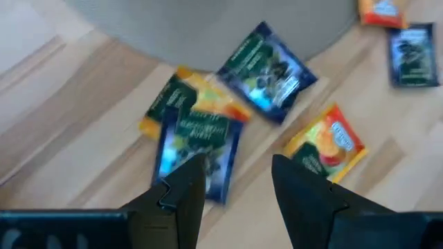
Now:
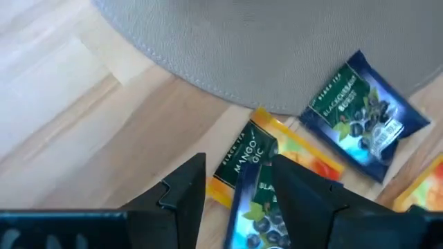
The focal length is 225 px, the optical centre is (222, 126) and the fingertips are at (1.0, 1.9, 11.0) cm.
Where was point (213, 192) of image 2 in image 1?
[144, 129]
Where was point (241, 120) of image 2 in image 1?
[168, 75]
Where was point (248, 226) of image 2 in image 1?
[172, 153]
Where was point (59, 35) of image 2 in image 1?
out of view
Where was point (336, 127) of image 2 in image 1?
[246, 81]
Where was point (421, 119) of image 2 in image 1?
[313, 76]
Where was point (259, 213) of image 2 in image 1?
[180, 144]
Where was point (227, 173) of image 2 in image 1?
[156, 115]
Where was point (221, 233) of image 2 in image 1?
[152, 159]
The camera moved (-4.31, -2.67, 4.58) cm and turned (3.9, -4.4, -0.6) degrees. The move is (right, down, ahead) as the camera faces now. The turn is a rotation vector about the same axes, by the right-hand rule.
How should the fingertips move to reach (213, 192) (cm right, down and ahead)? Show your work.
Same point in image 1: (144, 129)
Lens distortion: small
Without the rotation = (144, 129) rotated by (-3.9, 4.4, 0.6) degrees = (163, 143)
Shift in x = 163 - 213 = -50 px
Pixels from centre = 163 - 222 = -59 px
Depth = (focal length · move right - pixels from centre · move ahead) / shift = (225 · (-4.31) - (-59) · 4.58) / (-50) = (-969.75 - (-270.22)) / (-50) = -699.53 / (-50) = 14.0 cm
Right of the camera = (x - centre x) · depth / focal length = (213 - 222) · 14.0 / 225 = -0.6 cm
Down from the camera = (y - centre y) · depth / focal length = (192 - 126) · 14.0 / 225 = 4.1 cm
Offset = (right, down, depth) - fingertips = (-0.6, 4.1, 14.0) - (1.0, 1.9, 11.0) = (-1.6, 2.2, 3.0) cm
If I closed now, would that point be between the fingertips? no
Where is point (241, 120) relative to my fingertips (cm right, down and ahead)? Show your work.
Same point in image 1: (168, 75)
Lens distortion: small
Without the rotation = (168, 75) rotated by (-3.9, 4.4, 0.6) degrees = (187, 91)
Shift in x = 187 - 241 = -54 px
Pixels from centre = 187 - 222 = -35 px
Depth = (focal length · move right - pixels from centre · move ahead) / shift = (225 · (-4.31) - (-35) · 4.58) / (-54) = (-969.75 - (-160.3)) / (-54) = -809.45 / (-54) = 15.0 cm
Right of the camera = (x - centre x) · depth / focal length = (241 - 222) · 15.0 / 225 = 1.3 cm
Down from the camera = (y - centre y) · depth / focal length = (120 - 126) · 15.0 / 225 = -0.4 cm
Offset = (right, down, depth) - fingertips = (1.3, -0.4, 15.0) - (1.0, 1.9, 11.0) = (0.3, -2.3, 4.0) cm
If I closed now, would that point be between the fingertips? no
